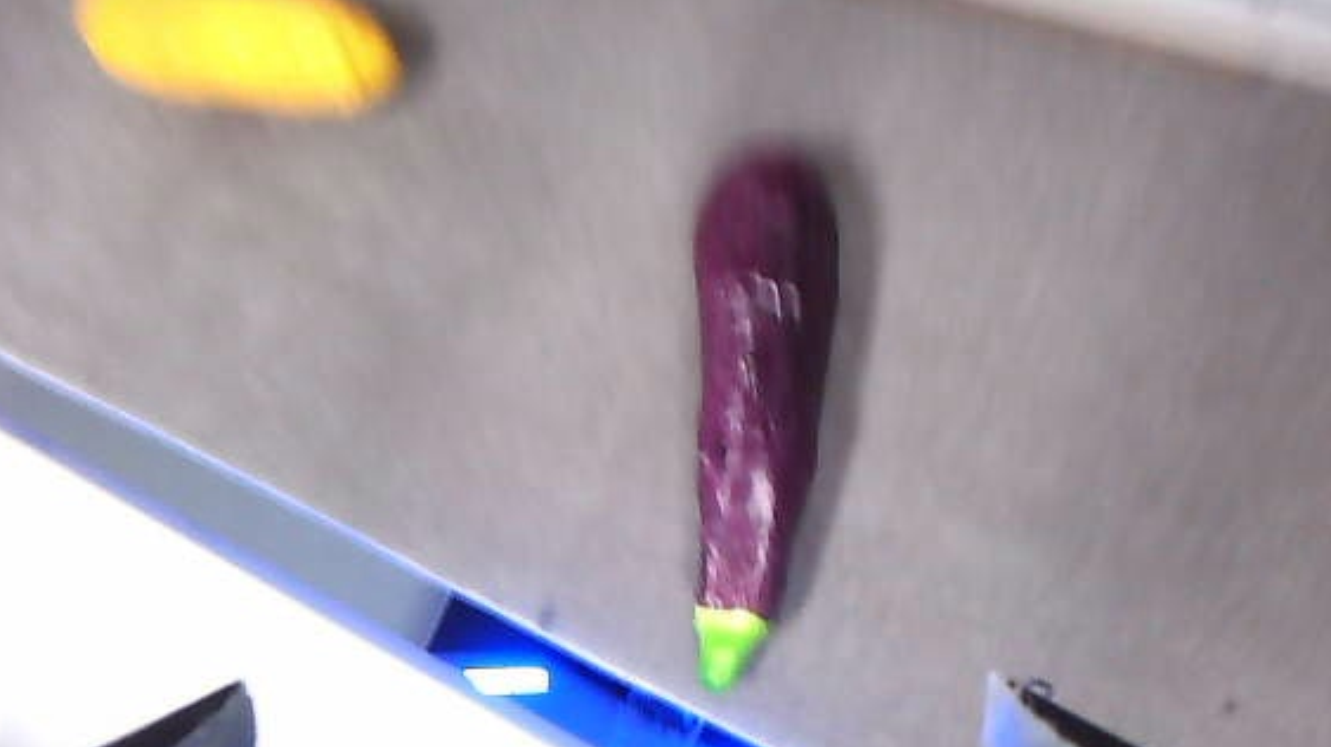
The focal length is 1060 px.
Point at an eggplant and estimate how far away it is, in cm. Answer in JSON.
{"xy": [767, 223], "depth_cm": 31.2}
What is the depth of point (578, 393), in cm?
36.8
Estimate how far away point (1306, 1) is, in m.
0.301
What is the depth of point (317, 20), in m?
0.368
